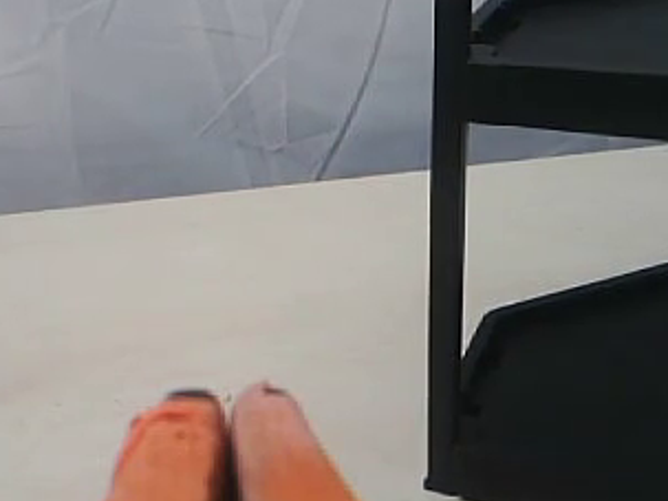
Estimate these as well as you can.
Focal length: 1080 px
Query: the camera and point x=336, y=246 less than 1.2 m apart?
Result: Yes
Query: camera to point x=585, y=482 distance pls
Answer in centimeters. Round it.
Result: 44 cm or so.
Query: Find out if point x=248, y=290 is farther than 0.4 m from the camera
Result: Yes
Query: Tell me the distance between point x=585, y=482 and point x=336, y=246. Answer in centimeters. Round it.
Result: Around 25 cm, point to point.
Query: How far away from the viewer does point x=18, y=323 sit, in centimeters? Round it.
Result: I'd say 58 cm.
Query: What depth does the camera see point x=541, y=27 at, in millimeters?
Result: I'd estimate 407 mm.
